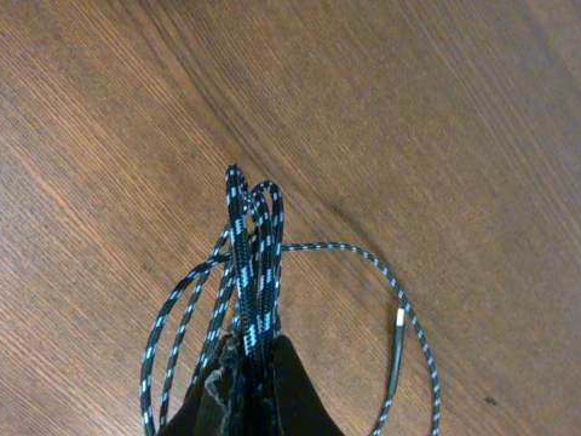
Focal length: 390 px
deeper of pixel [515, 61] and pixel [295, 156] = Pixel [515, 61].
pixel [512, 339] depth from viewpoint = 33 centimetres.
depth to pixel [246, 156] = 26 centimetres.
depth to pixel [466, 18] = 32 centimetres.
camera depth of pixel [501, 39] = 33 centimetres.
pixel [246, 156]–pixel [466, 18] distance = 21 centimetres.
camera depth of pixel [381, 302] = 29 centimetres.
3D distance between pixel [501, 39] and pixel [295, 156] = 21 centimetres.
